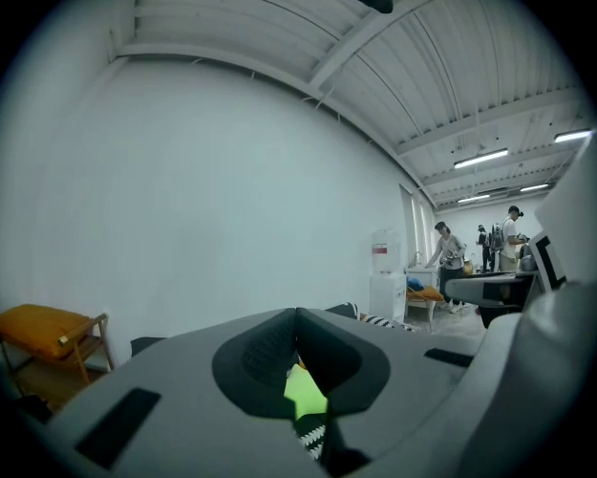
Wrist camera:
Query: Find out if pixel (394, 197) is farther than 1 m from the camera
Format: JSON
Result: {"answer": true}
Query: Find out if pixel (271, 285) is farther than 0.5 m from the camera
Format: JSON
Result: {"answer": true}
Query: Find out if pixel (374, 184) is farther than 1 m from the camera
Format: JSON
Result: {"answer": true}
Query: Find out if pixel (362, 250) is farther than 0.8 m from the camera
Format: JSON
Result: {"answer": true}
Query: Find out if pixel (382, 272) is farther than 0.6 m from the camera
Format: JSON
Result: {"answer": true}
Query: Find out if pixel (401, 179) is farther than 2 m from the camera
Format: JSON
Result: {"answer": true}
